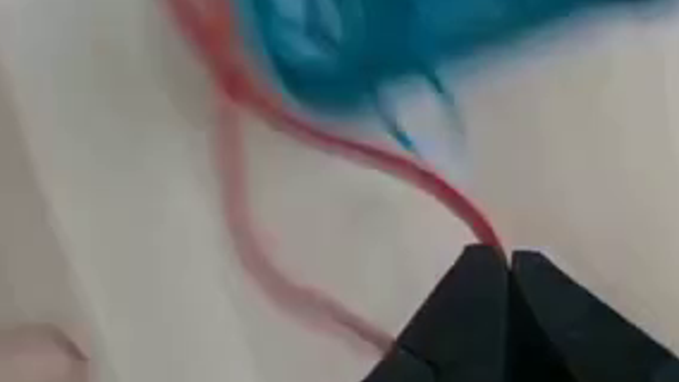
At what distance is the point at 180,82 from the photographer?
10.52 inches

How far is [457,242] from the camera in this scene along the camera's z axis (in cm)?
30.5

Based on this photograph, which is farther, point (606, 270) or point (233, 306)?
point (606, 270)

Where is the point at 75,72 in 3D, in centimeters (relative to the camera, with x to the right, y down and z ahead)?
(-8.3, -3.8, 25.9)

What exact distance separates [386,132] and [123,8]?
9.9 centimetres

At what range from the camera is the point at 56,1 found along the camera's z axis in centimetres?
25.3

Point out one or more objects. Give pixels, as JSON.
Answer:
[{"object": "red rubber band", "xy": [364, 142]}]

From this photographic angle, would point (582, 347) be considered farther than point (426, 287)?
No

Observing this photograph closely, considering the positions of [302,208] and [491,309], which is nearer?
[491,309]

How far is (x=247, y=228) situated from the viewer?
28.3 centimetres

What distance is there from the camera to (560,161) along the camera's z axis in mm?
309

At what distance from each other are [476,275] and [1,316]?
0.22 m

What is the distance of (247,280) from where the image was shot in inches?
11.30

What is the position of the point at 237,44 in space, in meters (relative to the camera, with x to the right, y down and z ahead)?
(-0.034, -0.050, 0.269)

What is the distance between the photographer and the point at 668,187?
1.064 ft

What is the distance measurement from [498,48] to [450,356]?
8.45 inches

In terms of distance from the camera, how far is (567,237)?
0.32m

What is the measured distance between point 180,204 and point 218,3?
0.228 ft
